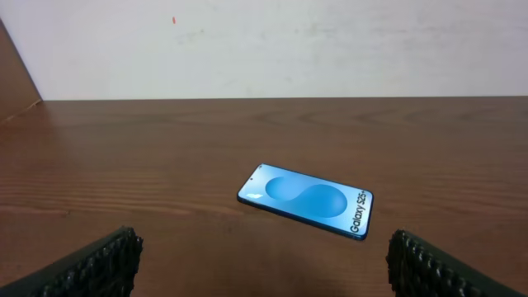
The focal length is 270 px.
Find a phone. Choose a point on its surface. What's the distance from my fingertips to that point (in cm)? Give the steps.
Where the fingertips would meet: at (263, 243), depth: about 9.5 cm
Phone: at (327, 205), depth: about 31.7 cm
Ahead = object depth - fingertip depth = 31.7 - 9.5 = 22.2 cm
Right of the fingertips: about 7.3 cm
Down from the fingertips: about 3.2 cm
Total distance = sqrt(ahead^2 + right^2 + down^2) = sqrt(22.2^2 + 7.3^2 + 3.2^2) = 23.6 cm
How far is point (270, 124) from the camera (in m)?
0.497
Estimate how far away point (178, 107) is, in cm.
57.1
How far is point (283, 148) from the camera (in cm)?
43.0
